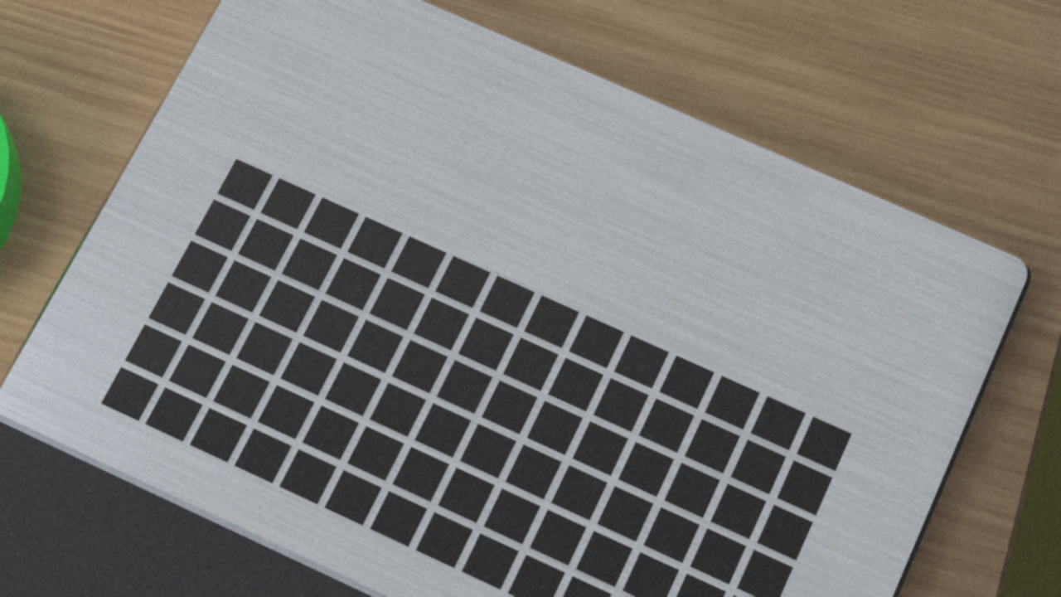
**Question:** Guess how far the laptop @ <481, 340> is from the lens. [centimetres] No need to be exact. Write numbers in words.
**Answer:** Eighty-eight centimetres.

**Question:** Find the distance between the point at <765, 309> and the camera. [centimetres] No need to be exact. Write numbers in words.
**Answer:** Eighty-eight centimetres.

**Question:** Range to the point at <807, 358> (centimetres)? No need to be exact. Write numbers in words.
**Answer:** Eighty-eight centimetres.

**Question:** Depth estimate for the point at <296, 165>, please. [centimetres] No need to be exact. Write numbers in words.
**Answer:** Ninety centimetres.

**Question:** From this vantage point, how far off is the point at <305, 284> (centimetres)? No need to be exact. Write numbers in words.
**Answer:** Eighty-eight centimetres.

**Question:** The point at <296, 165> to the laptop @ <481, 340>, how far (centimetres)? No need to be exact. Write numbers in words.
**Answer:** Ten centimetres.

